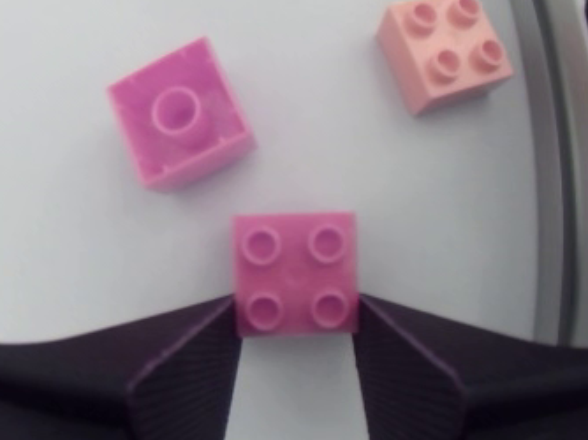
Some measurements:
The breadth of the pink four-stud brick @ <296, 273> is about 3.0 cm.
The segment joining the peach brick @ <446, 53> and the pink four-stud brick @ <296, 273> has a length of 7.3 cm.
